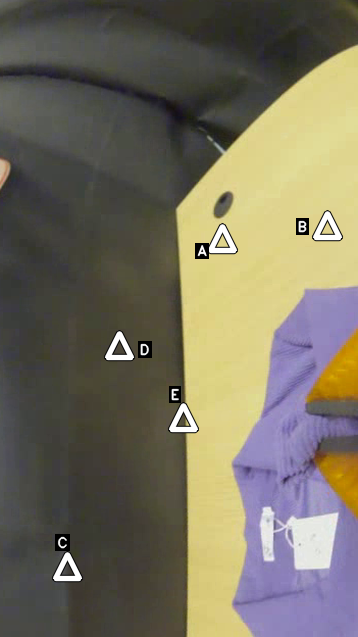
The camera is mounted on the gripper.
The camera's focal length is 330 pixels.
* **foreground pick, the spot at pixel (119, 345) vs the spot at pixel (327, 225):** the spot at pixel (327, 225)
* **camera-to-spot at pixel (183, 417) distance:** 49 cm
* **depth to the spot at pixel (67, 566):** 28 cm
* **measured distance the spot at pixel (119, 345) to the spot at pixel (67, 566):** 32 cm
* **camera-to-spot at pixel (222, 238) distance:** 53 cm
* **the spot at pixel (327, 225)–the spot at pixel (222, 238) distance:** 23 cm
